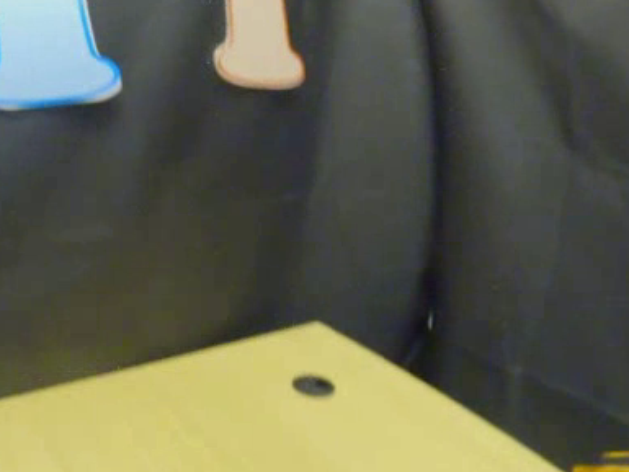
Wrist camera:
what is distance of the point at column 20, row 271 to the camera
The camera is 0.555 meters from the point at column 20, row 271.
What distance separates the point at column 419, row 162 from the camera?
0.999 meters or so.
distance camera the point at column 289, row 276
0.839 meters.
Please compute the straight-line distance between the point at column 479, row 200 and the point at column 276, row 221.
~0.371 meters
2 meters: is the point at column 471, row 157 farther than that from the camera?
no
